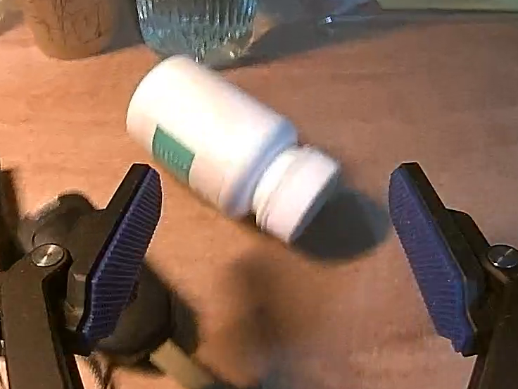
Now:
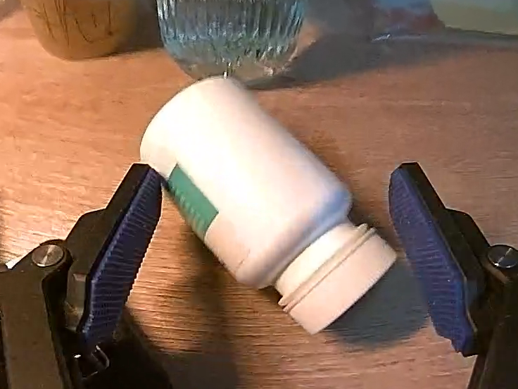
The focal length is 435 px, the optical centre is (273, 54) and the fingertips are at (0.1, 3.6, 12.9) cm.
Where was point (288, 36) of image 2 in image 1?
[244, 24]
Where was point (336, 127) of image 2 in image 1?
[292, 92]
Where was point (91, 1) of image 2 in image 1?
[83, 6]
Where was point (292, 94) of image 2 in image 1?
[253, 70]
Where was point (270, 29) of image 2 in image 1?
[228, 19]
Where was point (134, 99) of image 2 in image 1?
[124, 84]
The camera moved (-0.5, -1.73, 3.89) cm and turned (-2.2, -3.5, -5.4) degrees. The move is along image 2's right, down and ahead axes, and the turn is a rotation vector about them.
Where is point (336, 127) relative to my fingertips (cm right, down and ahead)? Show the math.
In image 1: (292, 92)
Lens distortion: small
With the camera's turn undone = (292, 92) rotated by (2.2, 3.5, 5.4) degrees = (316, 78)
Disparity in y = 78 - 127 = -49 px
Pixels from centre = 78 - 54 = 24 px
Depth = (focal length * move down - pixels from centre * move ahead) / disparity = (435 * (-1.73) - 24 * 3.89) / (-49) = (-752.55 - 93.36) / (-49) = -845.91 / (-49) = 17.3 cm
Right of the camera = (x - centre x) * depth / focal length = (336 - 273) * 17.3 / 435 = 2.5 cm
Down from the camera = (y - centre y) * depth / focal length = (127 - 54) * 17.3 / 435 = 2.9 cm
Offset = (right, down, depth) - fingertips = (2.5, 2.9, 17.3) - (0.1, 3.6, 12.9) = (2.4, -0.7, 4.4) cm
If I closed now, would that point be between the fingertips? no
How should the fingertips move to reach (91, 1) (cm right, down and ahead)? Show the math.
In image 1: (83, 6)
Lens distortion: too large to triangulate
Estimated depth ~ 15.9 cm
Right of the camera ~ -7.2 cm
Down from the camera ~ -2.1 cm
Offset = (right, down, depth) - fingertips = (-7.2, -2.1, 15.9) - (0.1, 3.6, 12.9) = (-7.3, -5.7, 3.0) cm
If I closed now, would that point be between the fingertips? no
